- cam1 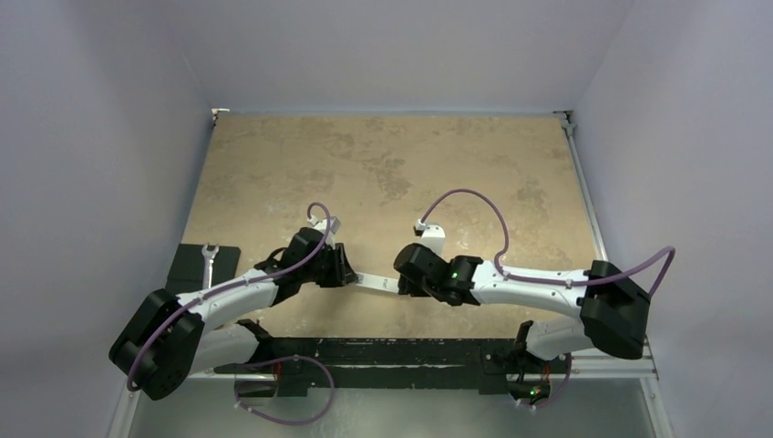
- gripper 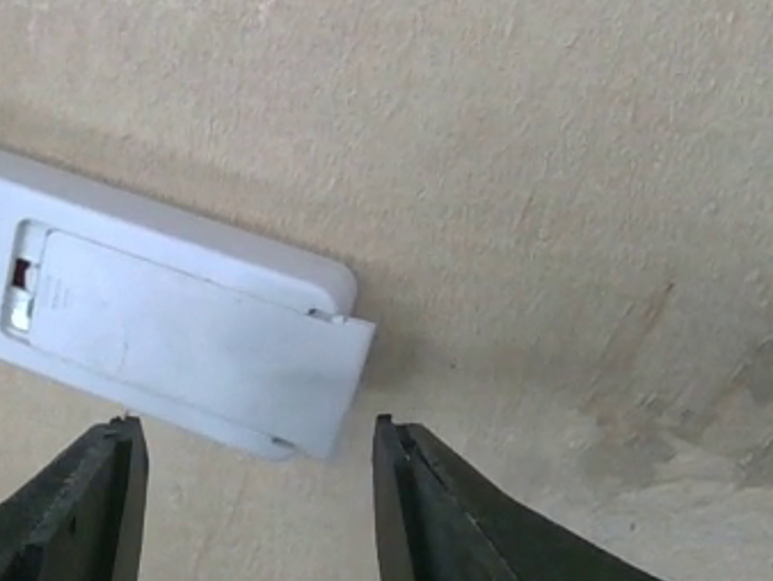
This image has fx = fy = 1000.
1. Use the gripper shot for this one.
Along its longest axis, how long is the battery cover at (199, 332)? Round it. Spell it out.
Six centimetres.
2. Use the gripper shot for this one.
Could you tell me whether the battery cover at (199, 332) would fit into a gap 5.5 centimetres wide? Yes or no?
Yes.
